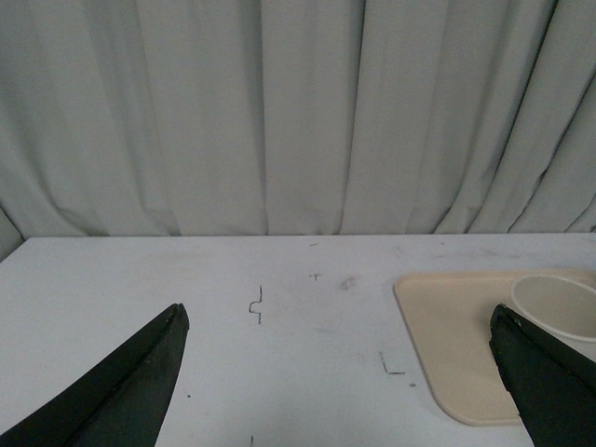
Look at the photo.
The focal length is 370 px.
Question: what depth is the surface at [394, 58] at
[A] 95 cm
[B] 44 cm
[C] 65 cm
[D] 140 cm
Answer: [B]

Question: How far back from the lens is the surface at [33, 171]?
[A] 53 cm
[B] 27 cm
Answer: [A]

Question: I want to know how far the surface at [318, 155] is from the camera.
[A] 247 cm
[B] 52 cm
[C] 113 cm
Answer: [B]

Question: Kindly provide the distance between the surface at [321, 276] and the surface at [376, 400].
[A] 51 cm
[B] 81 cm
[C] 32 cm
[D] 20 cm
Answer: [D]

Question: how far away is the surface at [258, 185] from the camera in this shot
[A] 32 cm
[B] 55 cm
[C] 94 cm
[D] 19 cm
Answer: [B]

